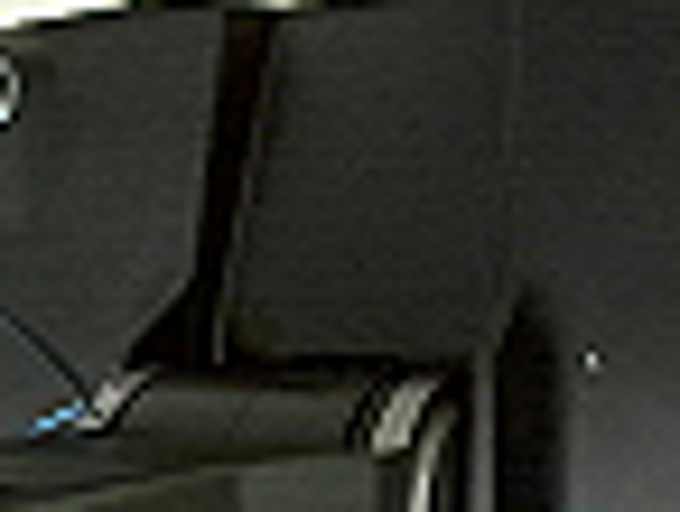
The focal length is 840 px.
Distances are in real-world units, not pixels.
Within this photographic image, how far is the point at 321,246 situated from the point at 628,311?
0.202 meters

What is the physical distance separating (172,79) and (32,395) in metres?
0.212

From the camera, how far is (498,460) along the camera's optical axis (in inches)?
15.37

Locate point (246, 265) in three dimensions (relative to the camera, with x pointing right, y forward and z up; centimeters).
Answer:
(-5.5, 54.2, -0.6)

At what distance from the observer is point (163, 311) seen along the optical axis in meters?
0.514

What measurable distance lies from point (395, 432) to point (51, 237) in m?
0.317

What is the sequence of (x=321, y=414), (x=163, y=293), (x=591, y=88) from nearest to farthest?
(x=321, y=414) → (x=591, y=88) → (x=163, y=293)

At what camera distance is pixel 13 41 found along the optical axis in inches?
24.45

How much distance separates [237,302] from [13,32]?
251 millimetres

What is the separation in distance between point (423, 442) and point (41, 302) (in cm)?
31.1

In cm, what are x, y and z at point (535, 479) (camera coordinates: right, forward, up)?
(9.2, 38.7, -10.7)

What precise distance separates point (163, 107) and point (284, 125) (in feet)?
0.239

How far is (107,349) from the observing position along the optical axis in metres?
0.532

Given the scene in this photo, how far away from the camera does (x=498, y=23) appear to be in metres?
0.503

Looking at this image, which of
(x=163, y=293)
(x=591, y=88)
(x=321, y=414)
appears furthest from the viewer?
(x=163, y=293)

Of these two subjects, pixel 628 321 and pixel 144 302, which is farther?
pixel 144 302

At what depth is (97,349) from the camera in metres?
0.536

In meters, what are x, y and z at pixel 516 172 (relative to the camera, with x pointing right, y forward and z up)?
(0.091, 0.425, 0.043)

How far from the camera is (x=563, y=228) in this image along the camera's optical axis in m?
0.408

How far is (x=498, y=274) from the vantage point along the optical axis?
45.2 cm

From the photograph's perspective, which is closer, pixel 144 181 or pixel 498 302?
pixel 498 302

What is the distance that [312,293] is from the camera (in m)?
0.515

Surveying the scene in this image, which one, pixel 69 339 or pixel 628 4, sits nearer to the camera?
pixel 628 4
